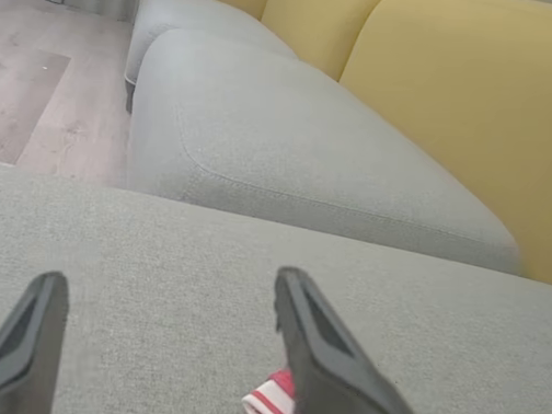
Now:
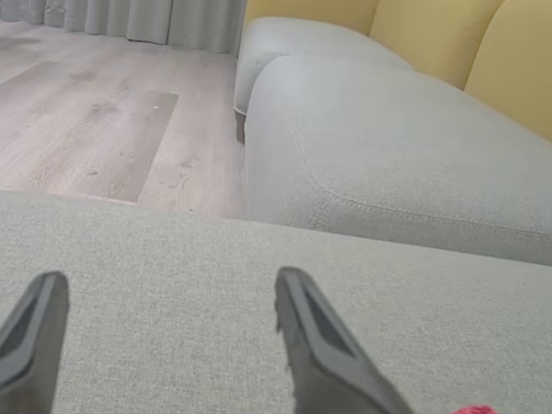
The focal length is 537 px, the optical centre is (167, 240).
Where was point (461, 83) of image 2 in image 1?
[337, 75]
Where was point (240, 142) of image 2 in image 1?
[127, 112]
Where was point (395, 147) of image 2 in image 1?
[266, 127]
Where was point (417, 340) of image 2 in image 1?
[252, 308]
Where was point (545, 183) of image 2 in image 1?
[394, 172]
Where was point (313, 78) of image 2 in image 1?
[200, 53]
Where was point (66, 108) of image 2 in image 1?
out of view
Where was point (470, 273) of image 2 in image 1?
[312, 248]
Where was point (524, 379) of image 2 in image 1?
hidden
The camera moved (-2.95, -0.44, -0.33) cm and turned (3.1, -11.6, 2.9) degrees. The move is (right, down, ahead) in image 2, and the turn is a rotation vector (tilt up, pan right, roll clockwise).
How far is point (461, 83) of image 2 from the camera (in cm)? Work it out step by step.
Match in image 1: (337, 75)
Lens distortion: small
With the camera's turn undone = (337, 75) rotated by (-3.1, 11.6, -2.9) degrees = (454, 81)
Shift in x = 454 - 461 = -7 px, too small to triangulate
Estimated depth ≈ 164.3 cm
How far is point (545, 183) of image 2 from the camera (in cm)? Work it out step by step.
Match in image 1: (394, 172)
Lens distortion: too large to triangulate
Estimated depth ≈ 74.7 cm
